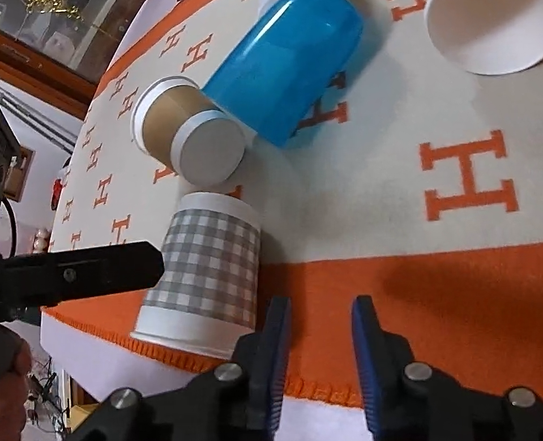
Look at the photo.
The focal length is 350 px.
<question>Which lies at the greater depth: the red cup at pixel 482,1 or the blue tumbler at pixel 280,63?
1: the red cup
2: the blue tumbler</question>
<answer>2</answer>
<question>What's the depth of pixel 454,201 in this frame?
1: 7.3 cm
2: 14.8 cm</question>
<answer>2</answer>
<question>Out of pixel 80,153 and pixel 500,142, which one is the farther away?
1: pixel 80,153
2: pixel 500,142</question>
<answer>1</answer>
